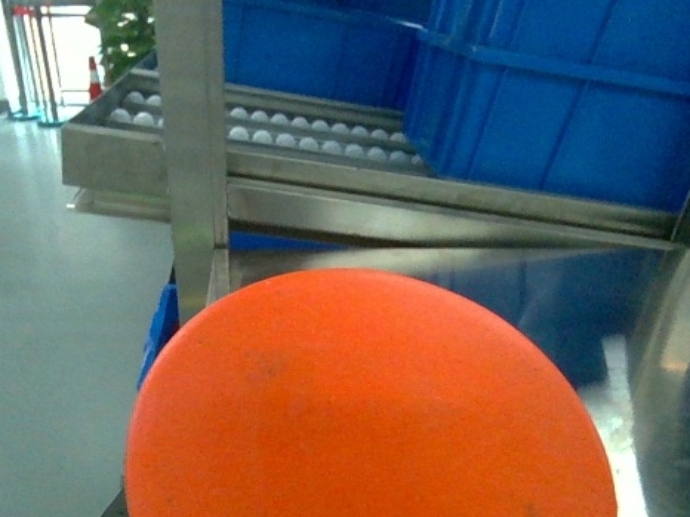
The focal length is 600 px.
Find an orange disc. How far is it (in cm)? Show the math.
Location: (372, 465)
Edges: (126, 474), (610, 474)
Size in pixels = 610 - 126 = 484 px
Actual size: about 5.3 cm
Distance = focal length * actual size / size in pixels = 600 * 5.3 / 484 = 6.6 cm
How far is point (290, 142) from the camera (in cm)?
91.8
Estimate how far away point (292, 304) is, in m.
0.068
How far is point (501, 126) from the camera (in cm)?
74.6
